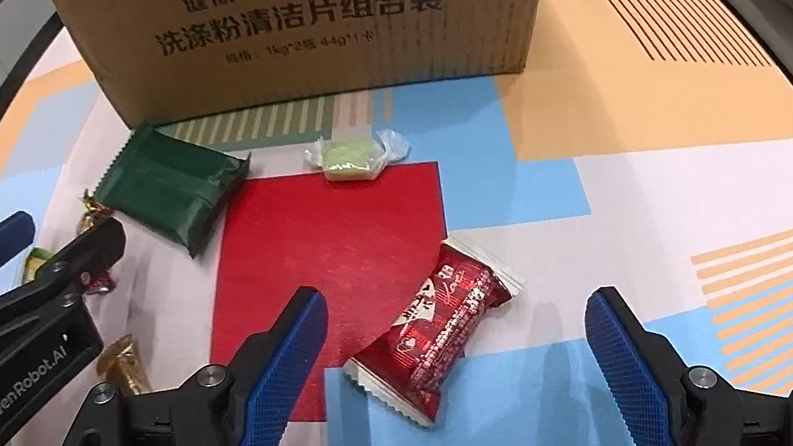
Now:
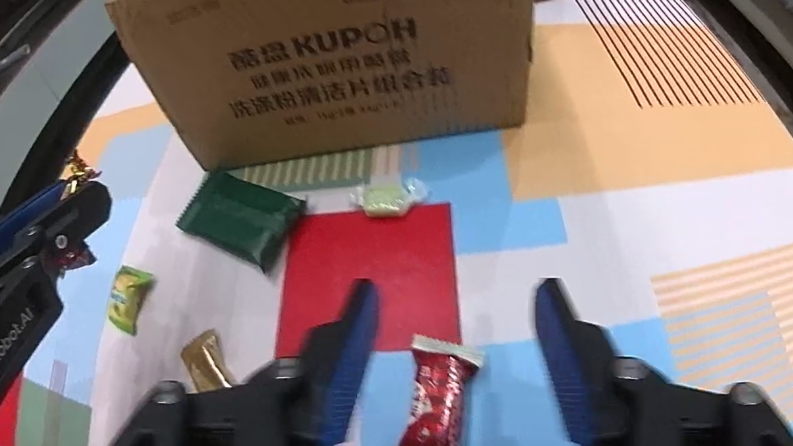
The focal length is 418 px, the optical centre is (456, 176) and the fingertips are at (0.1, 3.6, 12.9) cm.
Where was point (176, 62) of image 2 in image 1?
out of view
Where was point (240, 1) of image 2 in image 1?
out of view
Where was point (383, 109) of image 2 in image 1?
[352, 42]
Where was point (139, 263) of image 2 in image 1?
[50, 244]
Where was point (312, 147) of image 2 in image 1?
[259, 94]
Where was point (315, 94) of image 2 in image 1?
[264, 19]
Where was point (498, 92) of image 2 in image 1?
[498, 24]
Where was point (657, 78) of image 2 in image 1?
[665, 32]
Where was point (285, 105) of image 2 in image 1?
[226, 35]
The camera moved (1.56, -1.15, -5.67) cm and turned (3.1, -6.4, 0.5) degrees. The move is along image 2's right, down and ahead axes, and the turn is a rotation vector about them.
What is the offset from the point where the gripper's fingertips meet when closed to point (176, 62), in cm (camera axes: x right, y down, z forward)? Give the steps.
In image 1: out of view, so can't triangulate
Depth by eye ≈ 19.0 cm
Right of the camera ≈ -15.8 cm
Down from the camera ≈ -6.4 cm
Offset = (right, down, depth) - fingertips = (-15.8, -6.4, 19.0) - (0.1, 3.6, 12.9) = (-15.9, -10.0, 6.1) cm
Between the fingers? no
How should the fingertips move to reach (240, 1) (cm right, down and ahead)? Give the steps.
In image 1: out of view, so can't triangulate
Depth by eye ≈ 17.2 cm
Right of the camera ≈ -10.6 cm
Down from the camera ≈ -8.6 cm
Offset = (right, down, depth) - fingertips = (-10.6, -8.6, 17.2) - (0.1, 3.6, 12.9) = (-10.7, -12.2, 4.3) cm
Between the fingers? no
